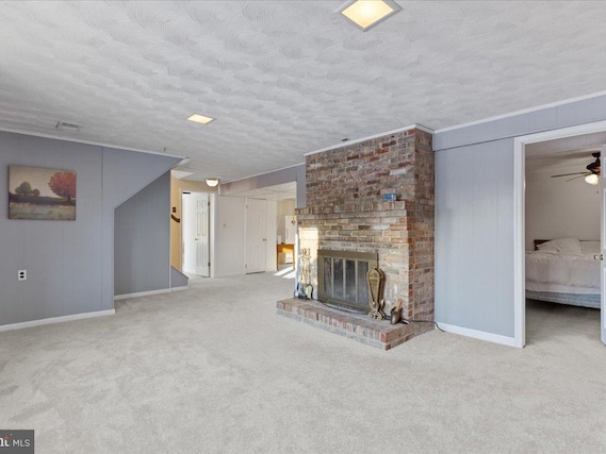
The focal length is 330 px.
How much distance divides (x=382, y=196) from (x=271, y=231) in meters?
5.19

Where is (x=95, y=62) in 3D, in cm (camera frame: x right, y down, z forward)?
(-142, -113, 229)

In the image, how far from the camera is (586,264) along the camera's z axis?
438 centimetres

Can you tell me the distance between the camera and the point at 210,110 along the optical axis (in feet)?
10.6

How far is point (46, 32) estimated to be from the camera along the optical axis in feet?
6.36

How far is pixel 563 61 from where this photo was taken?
2.25 metres

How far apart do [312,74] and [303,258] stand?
2785 mm

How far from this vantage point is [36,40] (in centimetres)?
203

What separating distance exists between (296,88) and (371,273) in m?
2.13

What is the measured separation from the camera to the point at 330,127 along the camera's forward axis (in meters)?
3.74

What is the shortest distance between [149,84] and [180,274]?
14.0 ft

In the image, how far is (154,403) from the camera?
2195 mm

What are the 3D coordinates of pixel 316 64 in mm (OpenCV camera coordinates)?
(96, -1135, 2329)

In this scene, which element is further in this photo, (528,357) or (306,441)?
(528,357)

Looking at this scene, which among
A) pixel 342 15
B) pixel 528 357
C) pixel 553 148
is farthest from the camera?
pixel 553 148

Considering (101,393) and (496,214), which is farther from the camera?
(496,214)

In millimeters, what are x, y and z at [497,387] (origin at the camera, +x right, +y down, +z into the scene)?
(1404, 1159, 2415)

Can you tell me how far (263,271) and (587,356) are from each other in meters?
6.63

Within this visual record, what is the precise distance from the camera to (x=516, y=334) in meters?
3.26

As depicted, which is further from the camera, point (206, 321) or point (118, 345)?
point (206, 321)

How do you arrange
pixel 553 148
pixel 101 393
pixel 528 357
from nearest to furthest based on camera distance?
pixel 101 393 → pixel 528 357 → pixel 553 148

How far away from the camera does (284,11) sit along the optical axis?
1757mm

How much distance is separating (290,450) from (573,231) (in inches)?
271
